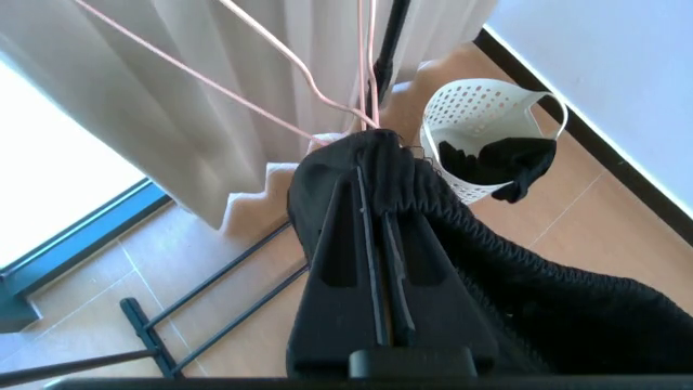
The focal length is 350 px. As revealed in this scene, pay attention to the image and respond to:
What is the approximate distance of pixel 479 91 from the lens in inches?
48.40

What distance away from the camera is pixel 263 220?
51.42 inches

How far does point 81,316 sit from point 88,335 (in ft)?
0.217

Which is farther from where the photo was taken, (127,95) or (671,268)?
(671,268)

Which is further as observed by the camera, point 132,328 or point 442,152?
point 442,152

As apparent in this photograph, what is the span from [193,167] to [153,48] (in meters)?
0.432

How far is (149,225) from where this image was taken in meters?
1.262

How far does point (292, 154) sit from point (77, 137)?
2.065ft

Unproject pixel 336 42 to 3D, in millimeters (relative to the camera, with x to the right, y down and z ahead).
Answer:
(-17, -401, 925)

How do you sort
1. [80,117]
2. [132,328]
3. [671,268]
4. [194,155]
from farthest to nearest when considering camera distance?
[671,268] → [132,328] → [194,155] → [80,117]

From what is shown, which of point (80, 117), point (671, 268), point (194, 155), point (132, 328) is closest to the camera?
point (80, 117)

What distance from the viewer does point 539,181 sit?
144.4 cm

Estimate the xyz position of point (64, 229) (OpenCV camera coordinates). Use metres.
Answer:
(-0.927, 0.111, 1.167)

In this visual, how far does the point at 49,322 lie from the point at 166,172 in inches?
31.83

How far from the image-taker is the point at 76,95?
1.653 ft

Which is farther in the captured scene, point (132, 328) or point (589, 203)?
point (589, 203)

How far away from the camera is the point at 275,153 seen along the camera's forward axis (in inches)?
49.20

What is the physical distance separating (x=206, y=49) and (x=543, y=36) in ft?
4.253

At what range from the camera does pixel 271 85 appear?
864 mm

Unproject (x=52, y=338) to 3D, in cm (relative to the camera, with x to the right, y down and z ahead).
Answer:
(-93.6, 46.1, 113.0)

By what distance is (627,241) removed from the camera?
4.506 feet

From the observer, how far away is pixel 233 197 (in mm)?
1322

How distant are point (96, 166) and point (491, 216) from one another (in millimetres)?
1367
